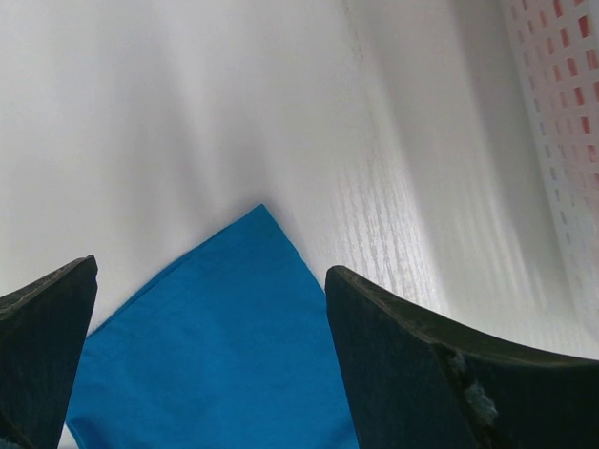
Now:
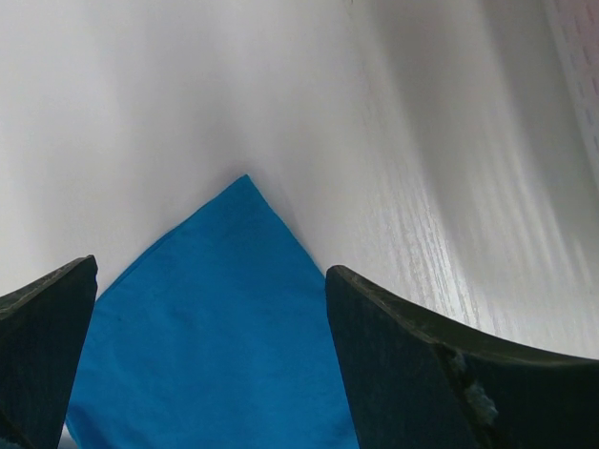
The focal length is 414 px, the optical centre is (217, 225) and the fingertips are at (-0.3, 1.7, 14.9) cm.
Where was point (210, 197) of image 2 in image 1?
[227, 224]
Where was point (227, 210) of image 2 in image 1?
[243, 235]
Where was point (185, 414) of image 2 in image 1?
[192, 425]
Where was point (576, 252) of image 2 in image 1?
[536, 279]
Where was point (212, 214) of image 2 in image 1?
[228, 238]
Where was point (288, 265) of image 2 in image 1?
[296, 287]
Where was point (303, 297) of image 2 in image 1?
[309, 316]
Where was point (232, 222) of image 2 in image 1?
[247, 246]
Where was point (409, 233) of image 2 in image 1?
[403, 260]
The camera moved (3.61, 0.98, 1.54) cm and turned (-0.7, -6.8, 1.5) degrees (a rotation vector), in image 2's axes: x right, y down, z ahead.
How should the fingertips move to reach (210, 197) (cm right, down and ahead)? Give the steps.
In image 1: (227, 224)
Lens distortion: small
Corrected for the turn = (227, 224) rotated by (0.7, 6.8, -1.5) degrees = (276, 218)
Parallax in x = 276 − 210 = 66 px
Pixels from centre = 276 − 217 = 59 px
Depth = (focal length × move right − pixels from centre × move ahead) ÷ parallax = (414 × 3.61 − 59 × 1.54) ÷ 66 = (1494.54 − 90.86) ÷ 66 = 1403.68 ÷ 66 = 21.3 cm
Right of the camera = (x − centre x) × depth ÷ focal length = (210 − 217) × 21.3 ÷ 414 = -0.4 cm
Down from the camera = (y − centre y) × depth ÷ focal length = (197 − 225) × 21.3 ÷ 414 = -1.4 cm
From the fingertips = (right, down, depth) − fingertips = (-0.4, -1.4, 21.3) − (-0.3, 1.7, 14.9) = (-0.1, -3.1, 6.4) cm
Would closing now pinch that exact spot? no
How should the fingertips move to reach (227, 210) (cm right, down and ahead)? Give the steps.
In image 1: (243, 235)
Lens distortion: small
Corrected for the turn = (243, 235) rotated by (0.7, 6.8, -1.5) degrees = (293, 229)
Parallax in x = 293 − 227 = 66 px
Pixels from centre = 293 − 217 = 76 px
Depth = (focal length × move right − pixels from centre × move ahead) ÷ parallax = (414 × 3.61 − 76 × 1.54) ÷ 66 = (1494.54 − 117.04) ÷ 66 = 1377.5 ÷ 66 = 20.9 cm
Right of the camera = (x − centre x) × depth ÷ focal length = (227 − 217) × 20.9 ÷ 414 = 0.5 cm
Down from the camera = (y − centre y) × depth ÷ focal length = (210 − 225) × 20.9 ÷ 414 = -0.8 cm
From the fingertips = (right, down, depth) − fingertips = (0.5, -0.8, 20.9) − (-0.3, 1.7, 14.9) = (0.8, -2.5, 6.0) cm
Would closing now pinch that exact spot? no
